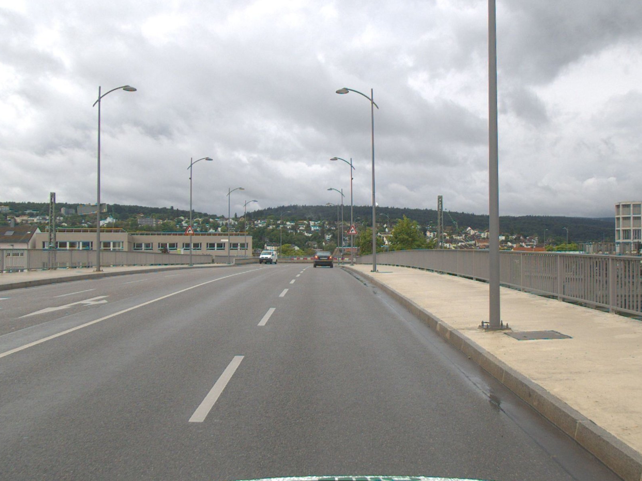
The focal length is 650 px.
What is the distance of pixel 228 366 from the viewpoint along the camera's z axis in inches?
320

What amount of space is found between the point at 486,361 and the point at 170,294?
1131 cm

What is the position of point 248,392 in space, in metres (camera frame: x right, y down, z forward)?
(-0.76, 1.54, 6.92)

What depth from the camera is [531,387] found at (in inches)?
262

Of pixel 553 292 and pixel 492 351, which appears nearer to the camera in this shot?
pixel 492 351

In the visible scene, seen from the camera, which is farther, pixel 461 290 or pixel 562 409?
pixel 461 290

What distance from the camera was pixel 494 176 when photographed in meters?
9.73

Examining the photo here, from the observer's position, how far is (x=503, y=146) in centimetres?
980

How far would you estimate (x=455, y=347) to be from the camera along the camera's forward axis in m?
9.63

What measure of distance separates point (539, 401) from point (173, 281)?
59.4ft

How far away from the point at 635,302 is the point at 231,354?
21.3ft

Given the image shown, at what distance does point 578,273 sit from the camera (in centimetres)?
1274

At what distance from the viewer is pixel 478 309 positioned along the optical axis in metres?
13.0

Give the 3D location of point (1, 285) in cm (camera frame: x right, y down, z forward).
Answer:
(-1005, 137, 2063)

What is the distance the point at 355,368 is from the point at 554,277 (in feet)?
24.9

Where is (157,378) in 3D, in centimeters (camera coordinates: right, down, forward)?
(-184, 149, 736)

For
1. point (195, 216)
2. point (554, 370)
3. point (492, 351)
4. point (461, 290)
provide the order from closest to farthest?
point (554, 370) → point (492, 351) → point (461, 290) → point (195, 216)

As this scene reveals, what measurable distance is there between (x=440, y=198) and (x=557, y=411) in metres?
66.5

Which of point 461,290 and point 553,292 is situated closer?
point 553,292

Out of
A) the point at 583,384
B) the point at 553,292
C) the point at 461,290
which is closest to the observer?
the point at 583,384

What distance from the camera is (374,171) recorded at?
3167cm

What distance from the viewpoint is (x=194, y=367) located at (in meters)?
8.11

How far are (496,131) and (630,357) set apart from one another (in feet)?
11.9
